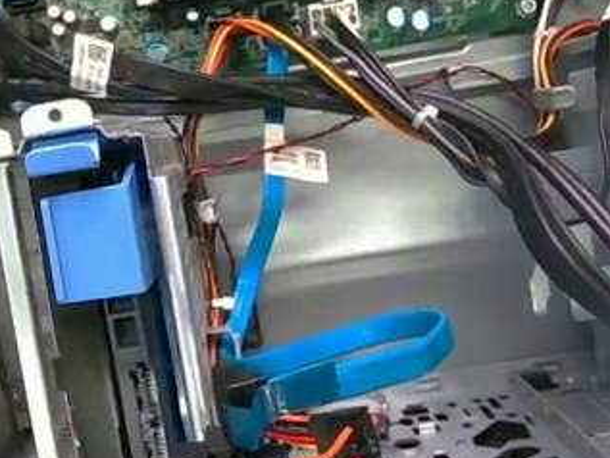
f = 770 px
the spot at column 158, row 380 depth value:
19.0 cm
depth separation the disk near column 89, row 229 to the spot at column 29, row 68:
7.5 cm
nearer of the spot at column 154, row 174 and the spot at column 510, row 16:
The spot at column 154, row 174
